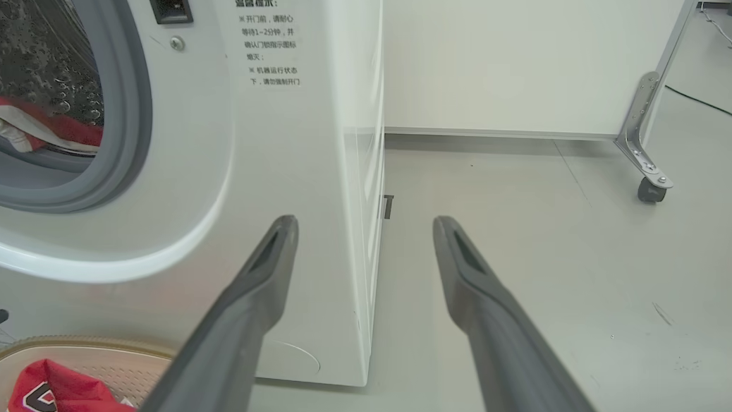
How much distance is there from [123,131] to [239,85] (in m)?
0.111

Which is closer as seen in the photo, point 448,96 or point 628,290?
point 628,290

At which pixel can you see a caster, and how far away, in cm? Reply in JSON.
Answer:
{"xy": [651, 188], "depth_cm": 75.0}

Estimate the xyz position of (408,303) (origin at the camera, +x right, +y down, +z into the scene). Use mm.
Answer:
(71, 162, 584)

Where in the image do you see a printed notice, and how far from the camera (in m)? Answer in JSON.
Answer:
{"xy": [271, 40], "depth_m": 0.186}

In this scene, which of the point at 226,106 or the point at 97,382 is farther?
the point at 97,382

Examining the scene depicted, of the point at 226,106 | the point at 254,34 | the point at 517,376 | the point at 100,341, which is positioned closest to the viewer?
the point at 517,376

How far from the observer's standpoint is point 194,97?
0.226 metres

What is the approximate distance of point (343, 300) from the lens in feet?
1.084

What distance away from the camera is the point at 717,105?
45.46 inches

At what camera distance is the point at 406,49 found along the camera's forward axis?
0.772 m

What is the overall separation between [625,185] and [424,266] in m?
0.561

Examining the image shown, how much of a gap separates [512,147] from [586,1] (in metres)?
0.375

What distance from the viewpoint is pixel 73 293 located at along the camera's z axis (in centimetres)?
35.2

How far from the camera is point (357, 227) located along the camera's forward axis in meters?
0.297

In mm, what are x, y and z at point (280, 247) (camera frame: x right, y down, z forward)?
(-24, 11, 94)

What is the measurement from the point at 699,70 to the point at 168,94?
1.944 m

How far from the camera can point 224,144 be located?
244mm

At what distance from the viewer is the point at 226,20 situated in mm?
180
